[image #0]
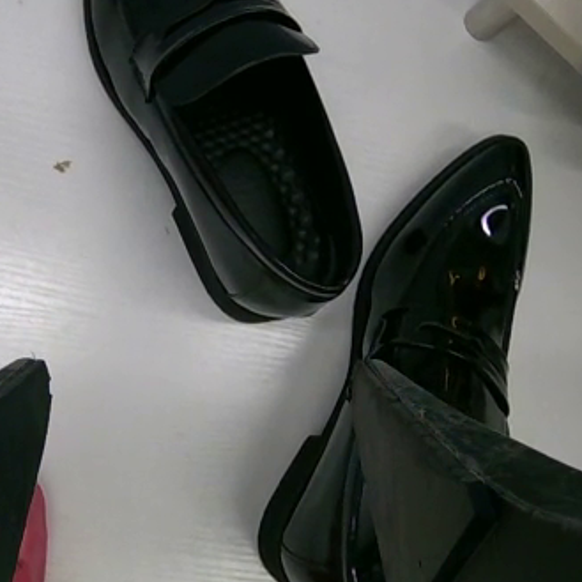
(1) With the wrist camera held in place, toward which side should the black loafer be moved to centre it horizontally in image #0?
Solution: Right.
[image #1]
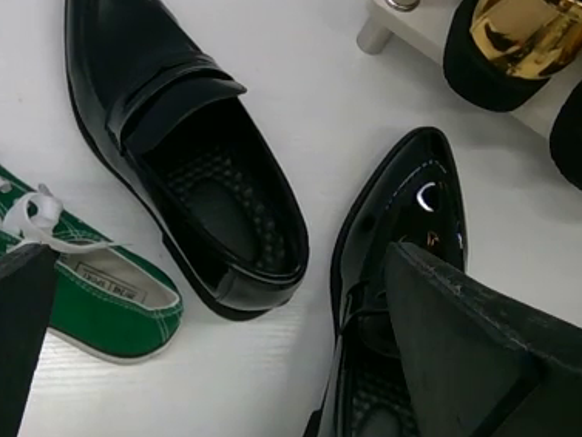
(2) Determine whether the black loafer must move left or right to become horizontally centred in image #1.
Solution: Right.
